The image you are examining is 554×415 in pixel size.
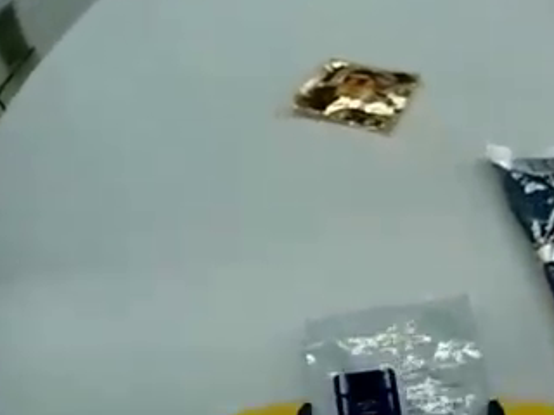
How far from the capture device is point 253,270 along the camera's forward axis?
0.512 feet

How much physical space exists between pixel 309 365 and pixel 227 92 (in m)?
0.18

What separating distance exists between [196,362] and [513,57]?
0.950 feet

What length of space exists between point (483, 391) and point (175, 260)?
14.3 centimetres

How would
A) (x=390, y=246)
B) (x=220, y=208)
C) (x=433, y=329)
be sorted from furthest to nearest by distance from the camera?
(x=220, y=208)
(x=390, y=246)
(x=433, y=329)

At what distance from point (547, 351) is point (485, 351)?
2.8 cm

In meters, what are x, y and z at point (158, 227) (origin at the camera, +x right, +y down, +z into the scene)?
(-0.062, 0.009, 0.182)

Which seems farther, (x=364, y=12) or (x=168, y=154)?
(x=364, y=12)

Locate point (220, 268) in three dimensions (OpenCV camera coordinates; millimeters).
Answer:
(-26, 26, 160)

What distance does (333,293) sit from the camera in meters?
0.14

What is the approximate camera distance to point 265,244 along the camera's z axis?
16.3 cm

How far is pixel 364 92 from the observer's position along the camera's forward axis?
214 millimetres

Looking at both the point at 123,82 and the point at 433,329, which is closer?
the point at 433,329

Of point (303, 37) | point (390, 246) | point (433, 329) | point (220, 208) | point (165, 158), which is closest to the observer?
point (433, 329)

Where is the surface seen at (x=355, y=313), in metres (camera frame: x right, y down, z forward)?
(0.030, 0.041, 0.135)

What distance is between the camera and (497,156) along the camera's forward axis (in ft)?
0.54

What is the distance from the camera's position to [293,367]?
128 millimetres

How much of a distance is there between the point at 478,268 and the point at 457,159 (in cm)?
6.4

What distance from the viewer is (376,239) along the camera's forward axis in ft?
0.50

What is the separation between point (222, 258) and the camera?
6.41 inches

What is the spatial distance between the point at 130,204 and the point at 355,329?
0.455ft

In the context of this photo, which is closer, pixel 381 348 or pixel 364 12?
pixel 381 348

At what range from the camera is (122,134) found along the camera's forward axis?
239 mm
